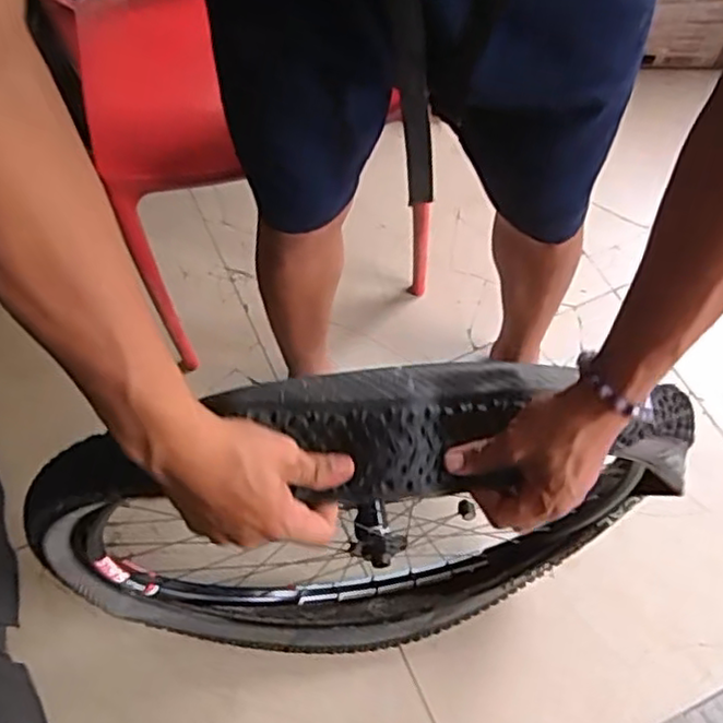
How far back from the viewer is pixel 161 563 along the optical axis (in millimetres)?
831

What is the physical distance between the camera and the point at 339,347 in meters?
1.25

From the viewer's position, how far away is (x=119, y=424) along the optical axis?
0.44 metres

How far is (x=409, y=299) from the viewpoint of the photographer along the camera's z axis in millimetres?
1273

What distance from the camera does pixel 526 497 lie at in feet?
1.72

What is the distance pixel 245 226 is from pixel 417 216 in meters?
0.41

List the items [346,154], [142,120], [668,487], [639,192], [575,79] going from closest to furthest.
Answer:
[575,79] → [346,154] → [668,487] → [142,120] → [639,192]

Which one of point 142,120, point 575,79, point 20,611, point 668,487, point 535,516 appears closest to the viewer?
point 535,516

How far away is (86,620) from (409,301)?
71.3 centimetres

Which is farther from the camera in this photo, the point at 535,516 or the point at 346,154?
the point at 346,154

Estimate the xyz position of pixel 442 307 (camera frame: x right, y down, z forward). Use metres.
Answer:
(0.144, -0.096, 1.278)

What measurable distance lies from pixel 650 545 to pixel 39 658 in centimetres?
87.3

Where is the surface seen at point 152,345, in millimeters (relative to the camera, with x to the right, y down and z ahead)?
(-126, -10, 434)

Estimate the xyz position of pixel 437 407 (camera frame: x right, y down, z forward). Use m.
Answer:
(0.057, 0.035, 0.544)

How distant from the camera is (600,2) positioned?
57.5cm

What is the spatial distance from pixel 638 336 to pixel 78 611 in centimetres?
89.6

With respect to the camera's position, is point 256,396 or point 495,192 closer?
point 256,396

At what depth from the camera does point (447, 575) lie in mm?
1024

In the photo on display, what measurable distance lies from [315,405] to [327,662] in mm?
615

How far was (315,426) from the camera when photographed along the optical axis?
53.8cm

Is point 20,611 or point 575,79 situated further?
point 20,611

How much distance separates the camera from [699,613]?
997 millimetres

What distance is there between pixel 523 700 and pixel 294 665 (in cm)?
31.6
